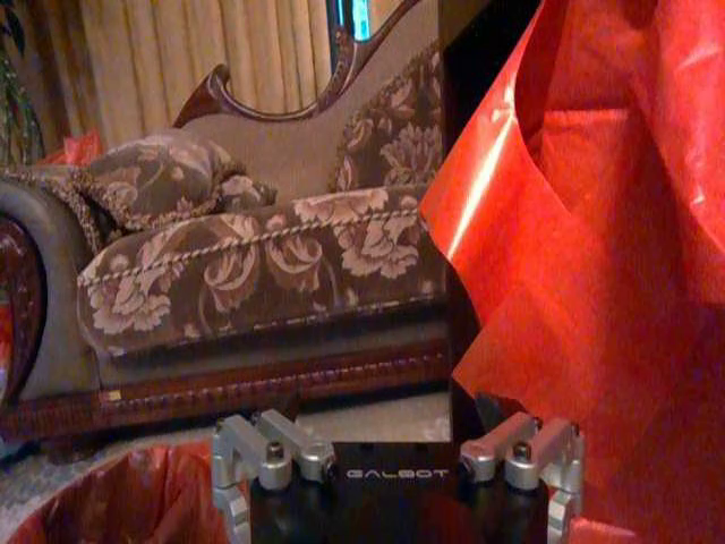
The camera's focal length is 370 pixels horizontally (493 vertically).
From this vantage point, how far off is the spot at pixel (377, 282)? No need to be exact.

35 in

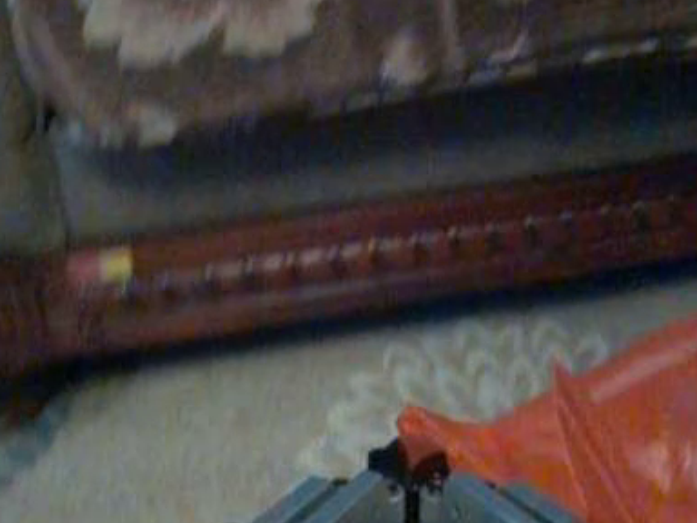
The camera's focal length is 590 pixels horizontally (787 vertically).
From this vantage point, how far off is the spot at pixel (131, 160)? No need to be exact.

22 in

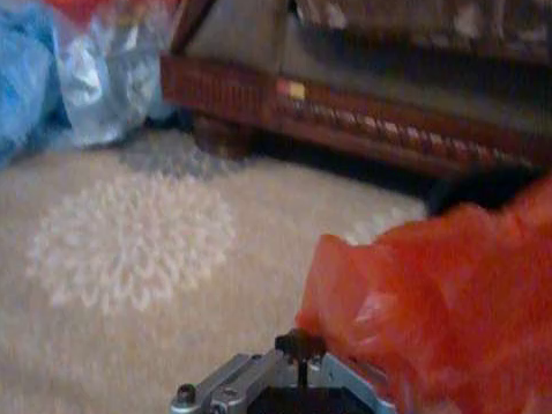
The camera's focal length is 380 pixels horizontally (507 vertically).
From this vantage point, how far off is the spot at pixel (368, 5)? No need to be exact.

23 in

